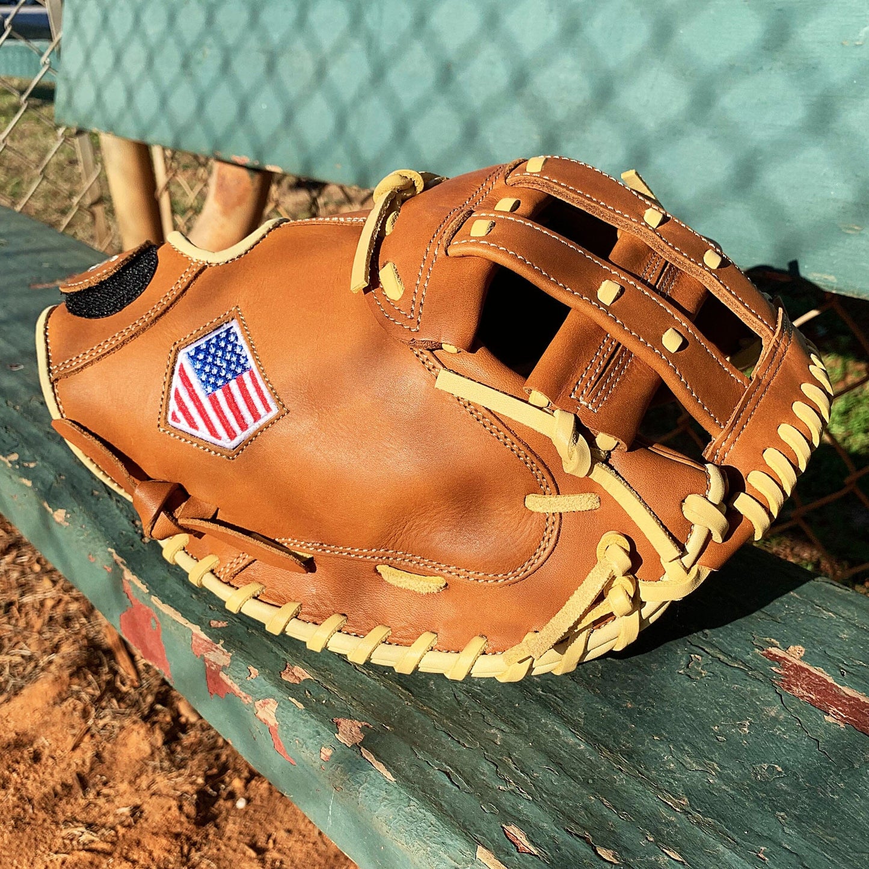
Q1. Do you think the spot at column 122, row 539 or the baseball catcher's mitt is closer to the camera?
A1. The baseball catcher's mitt

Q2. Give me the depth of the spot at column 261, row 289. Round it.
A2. 44cm

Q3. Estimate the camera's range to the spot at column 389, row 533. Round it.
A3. 41cm

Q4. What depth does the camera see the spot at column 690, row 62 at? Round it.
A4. 55cm

